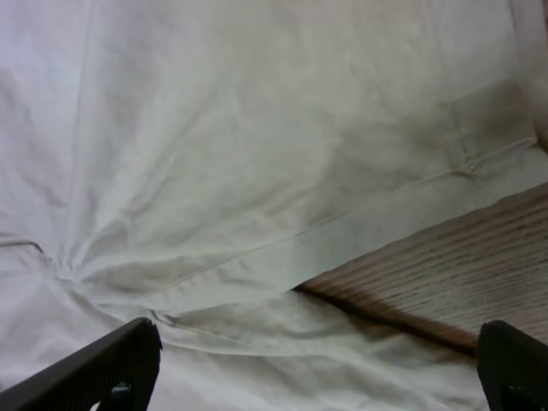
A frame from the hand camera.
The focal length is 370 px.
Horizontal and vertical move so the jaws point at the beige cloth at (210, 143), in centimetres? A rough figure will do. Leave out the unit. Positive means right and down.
-6, -2
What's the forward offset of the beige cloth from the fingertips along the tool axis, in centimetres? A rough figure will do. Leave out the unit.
13
